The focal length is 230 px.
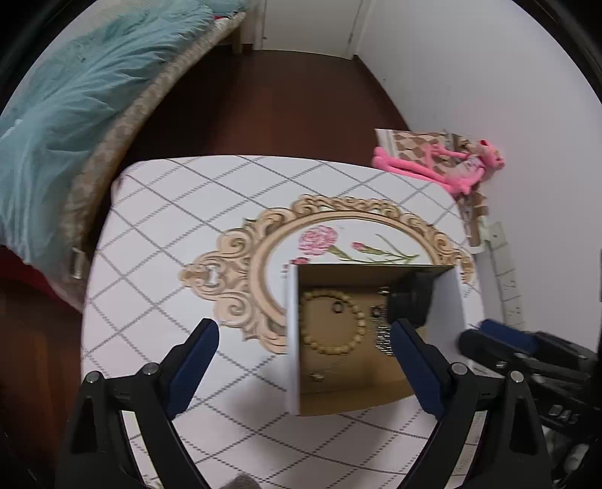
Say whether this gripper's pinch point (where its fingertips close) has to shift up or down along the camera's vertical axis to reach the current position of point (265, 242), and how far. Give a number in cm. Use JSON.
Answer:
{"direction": "up", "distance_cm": 5.0}

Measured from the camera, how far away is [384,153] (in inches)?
26.39

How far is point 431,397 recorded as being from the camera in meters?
0.064

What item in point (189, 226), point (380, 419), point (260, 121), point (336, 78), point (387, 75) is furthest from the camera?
point (336, 78)

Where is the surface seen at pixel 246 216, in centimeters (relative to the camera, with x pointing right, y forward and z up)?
(-7.0, 27.4, 4.9)

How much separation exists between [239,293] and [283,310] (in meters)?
0.051

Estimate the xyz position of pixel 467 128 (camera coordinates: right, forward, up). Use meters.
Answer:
(0.660, 0.642, 0.511)

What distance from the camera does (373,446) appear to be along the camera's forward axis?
0.188m

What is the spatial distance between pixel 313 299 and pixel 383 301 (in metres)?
0.084

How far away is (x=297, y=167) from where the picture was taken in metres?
0.318

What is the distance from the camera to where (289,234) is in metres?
0.274

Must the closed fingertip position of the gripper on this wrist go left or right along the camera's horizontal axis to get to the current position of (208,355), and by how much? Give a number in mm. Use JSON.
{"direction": "left", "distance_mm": 43}

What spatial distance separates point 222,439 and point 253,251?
21.7 centimetres

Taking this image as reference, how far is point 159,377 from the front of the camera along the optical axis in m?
0.061

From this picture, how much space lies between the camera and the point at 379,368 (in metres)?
0.226

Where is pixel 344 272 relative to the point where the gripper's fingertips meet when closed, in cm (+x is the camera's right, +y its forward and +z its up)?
(3.8, 7.6, 2.0)

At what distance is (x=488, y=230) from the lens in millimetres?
620

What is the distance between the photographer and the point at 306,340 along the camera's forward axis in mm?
222

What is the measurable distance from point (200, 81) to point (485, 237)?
182.5 cm

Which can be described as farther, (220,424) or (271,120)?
(271,120)

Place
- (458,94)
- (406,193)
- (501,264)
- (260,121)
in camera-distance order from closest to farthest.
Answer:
1. (406,193)
2. (501,264)
3. (458,94)
4. (260,121)

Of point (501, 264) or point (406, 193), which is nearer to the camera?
point (406, 193)

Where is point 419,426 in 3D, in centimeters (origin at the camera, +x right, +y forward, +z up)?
(14.5, 20.1, -21.2)

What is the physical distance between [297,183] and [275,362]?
0.744 feet

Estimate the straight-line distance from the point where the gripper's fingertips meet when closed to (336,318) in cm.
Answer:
12.1

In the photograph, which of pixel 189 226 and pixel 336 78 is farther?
pixel 336 78

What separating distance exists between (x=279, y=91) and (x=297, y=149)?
22.95 inches
